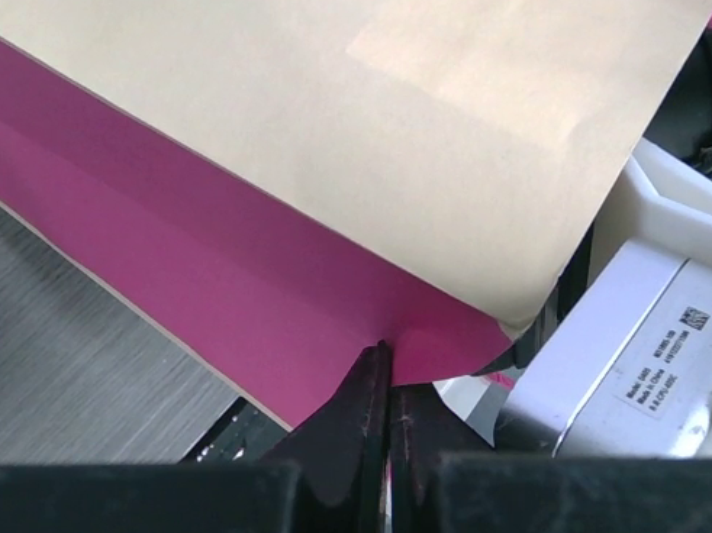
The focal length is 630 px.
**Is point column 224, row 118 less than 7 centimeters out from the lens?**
no

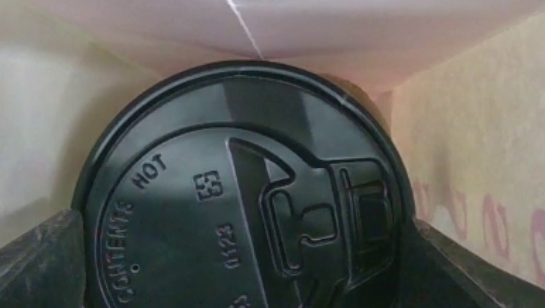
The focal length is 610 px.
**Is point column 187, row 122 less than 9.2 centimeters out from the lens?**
no

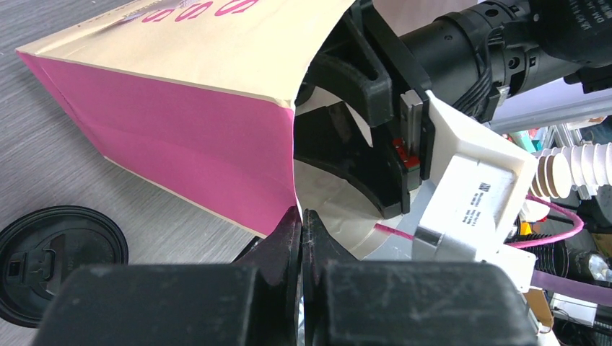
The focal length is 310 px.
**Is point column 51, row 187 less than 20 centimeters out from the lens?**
no

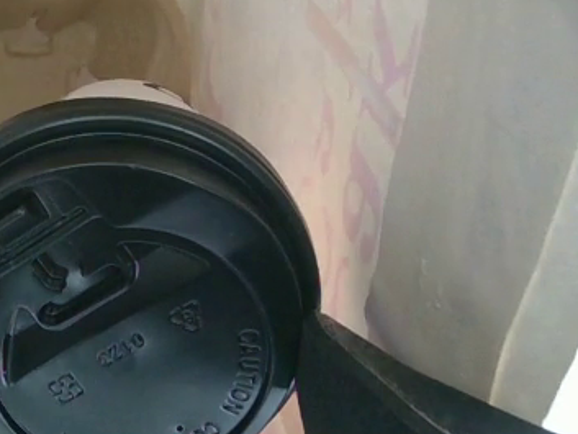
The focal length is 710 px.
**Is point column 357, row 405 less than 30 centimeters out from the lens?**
yes

